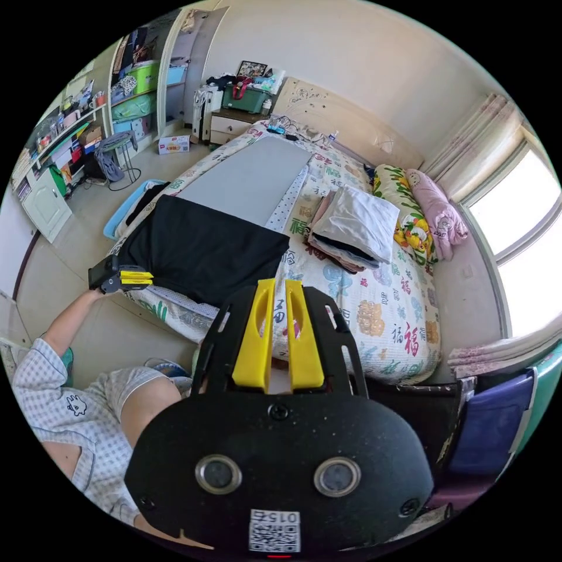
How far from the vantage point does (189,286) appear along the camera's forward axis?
52.3 cm

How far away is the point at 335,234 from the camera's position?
26.63 inches

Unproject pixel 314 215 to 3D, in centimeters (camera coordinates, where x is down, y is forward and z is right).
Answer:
(-41.0, 89.0, 18.3)

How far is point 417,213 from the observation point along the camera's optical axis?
3.158 feet

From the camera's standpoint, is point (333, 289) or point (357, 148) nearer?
point (333, 289)

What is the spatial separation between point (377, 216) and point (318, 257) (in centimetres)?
36.2

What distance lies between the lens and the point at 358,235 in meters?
0.636

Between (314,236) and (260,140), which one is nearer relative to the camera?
(314,236)

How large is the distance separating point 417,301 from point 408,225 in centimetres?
58.2

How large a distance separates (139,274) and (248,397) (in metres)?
0.660

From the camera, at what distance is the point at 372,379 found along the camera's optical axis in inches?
30.56

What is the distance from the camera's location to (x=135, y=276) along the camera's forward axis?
45.8 centimetres

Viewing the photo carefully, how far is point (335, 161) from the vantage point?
140.0cm

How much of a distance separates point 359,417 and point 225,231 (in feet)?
2.318

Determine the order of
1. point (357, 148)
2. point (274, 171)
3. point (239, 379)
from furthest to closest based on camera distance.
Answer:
point (357, 148)
point (274, 171)
point (239, 379)

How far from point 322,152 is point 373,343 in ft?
6.070

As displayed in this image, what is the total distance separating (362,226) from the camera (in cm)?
63.9

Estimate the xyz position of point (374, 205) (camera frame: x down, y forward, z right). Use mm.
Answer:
(-412, 710, 473)

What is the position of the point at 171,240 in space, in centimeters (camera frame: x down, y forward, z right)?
(-17.8, 54.7, -43.1)

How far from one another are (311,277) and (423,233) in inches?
44.12

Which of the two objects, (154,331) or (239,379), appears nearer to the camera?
(239,379)

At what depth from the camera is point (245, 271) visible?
24.25 inches

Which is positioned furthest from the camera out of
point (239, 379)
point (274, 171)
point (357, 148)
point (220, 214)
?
point (357, 148)
